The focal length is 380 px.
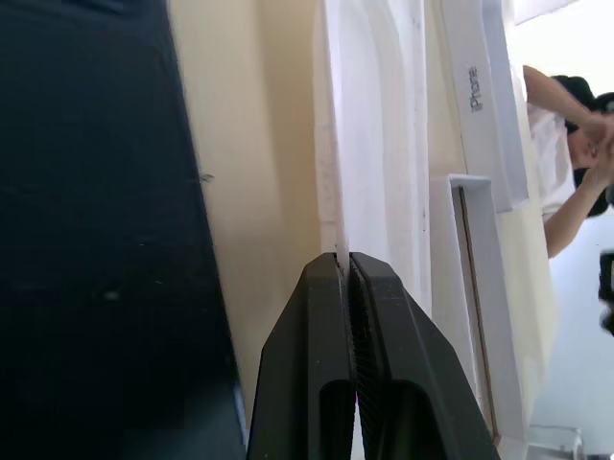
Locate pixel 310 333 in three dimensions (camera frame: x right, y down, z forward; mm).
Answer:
(0, 17, 65)

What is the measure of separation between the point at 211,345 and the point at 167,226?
31 millimetres

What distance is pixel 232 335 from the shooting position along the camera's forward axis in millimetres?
97

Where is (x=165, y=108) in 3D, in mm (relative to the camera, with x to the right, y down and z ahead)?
(-33, -29, 87)

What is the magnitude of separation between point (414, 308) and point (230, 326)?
1.87 inches

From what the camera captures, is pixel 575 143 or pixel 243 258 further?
pixel 575 143

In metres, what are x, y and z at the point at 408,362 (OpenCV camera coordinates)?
(0.016, 0.021, 0.060)

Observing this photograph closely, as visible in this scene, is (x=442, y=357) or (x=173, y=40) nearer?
(x=442, y=357)

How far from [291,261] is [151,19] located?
7.4 centimetres

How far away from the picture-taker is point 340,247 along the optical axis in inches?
3.67

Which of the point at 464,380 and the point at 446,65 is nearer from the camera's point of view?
the point at 464,380

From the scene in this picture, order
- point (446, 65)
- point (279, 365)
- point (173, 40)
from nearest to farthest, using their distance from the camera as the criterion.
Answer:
point (279, 365) → point (173, 40) → point (446, 65)

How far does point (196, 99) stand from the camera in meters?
0.095

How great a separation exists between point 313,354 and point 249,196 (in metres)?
0.057

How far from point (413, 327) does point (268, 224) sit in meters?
0.058

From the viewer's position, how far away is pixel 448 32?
0.294m

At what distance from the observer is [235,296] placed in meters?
0.099

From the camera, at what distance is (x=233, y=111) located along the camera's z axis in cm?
10.6

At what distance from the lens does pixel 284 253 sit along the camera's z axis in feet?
0.383

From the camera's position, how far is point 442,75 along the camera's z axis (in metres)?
0.285

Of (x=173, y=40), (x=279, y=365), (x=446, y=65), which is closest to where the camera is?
(x=279, y=365)

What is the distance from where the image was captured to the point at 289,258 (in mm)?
119

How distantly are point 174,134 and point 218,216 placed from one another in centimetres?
2.2
